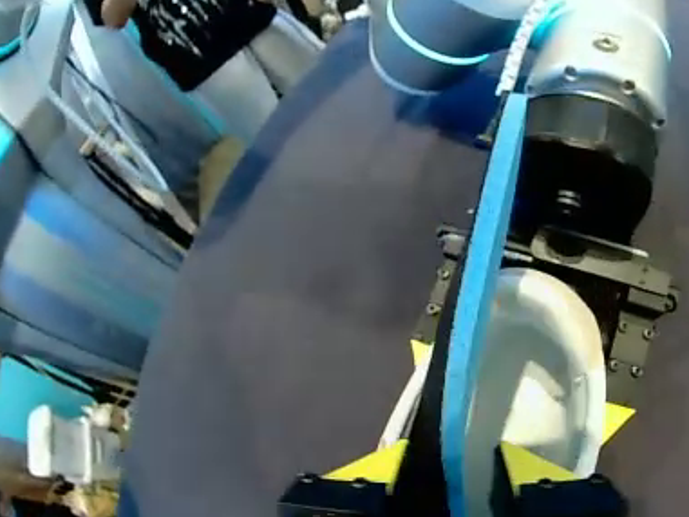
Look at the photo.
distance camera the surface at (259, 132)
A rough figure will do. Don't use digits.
twenty inches
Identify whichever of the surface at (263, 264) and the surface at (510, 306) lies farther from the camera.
the surface at (263, 264)
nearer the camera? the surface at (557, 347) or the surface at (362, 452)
the surface at (557, 347)
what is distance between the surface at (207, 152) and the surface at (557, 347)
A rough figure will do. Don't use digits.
ninety-eight inches
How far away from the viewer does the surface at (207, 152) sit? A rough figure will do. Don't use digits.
ninety inches
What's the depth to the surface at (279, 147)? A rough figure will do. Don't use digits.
eighteen inches
